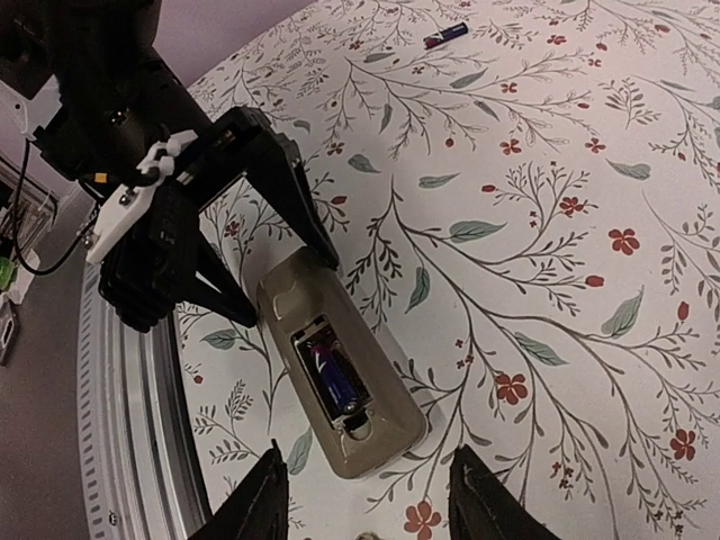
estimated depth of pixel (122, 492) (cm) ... 21.5
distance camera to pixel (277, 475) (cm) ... 8.4
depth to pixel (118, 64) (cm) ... 13.2
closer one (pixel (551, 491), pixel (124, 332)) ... pixel (551, 491)
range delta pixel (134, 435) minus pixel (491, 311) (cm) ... 5.6
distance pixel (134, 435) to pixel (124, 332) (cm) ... 10.0
